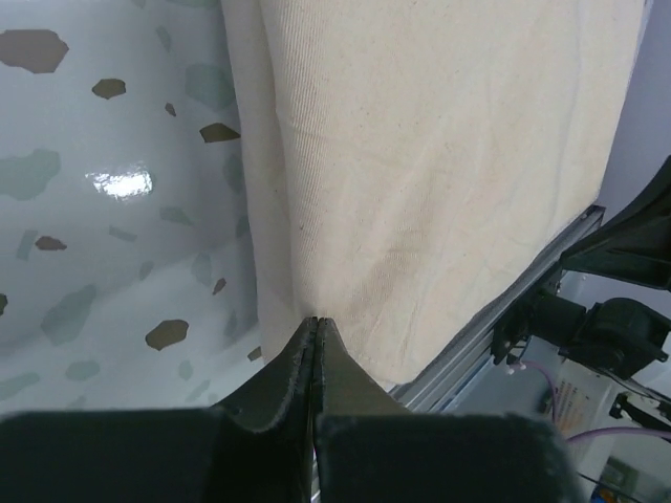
Checking: how far is the surface at (525, 199) from my camera right now (mm)? -> 277
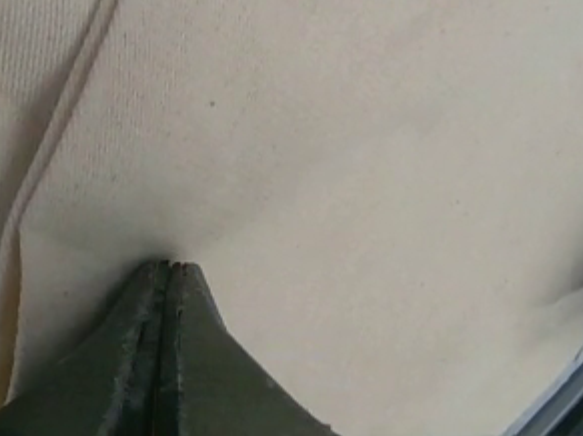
Checking: how far is the surface at (167, 121) from my camera right now (mm)? -> 141
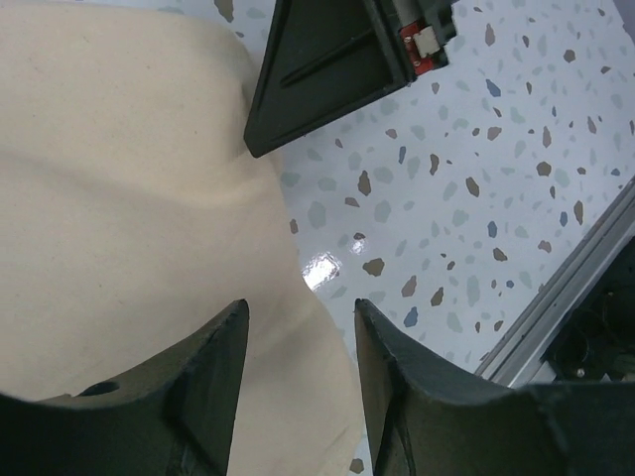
Checking: how far is the surface at (300, 84) from my camera right now (mm)? -> 170
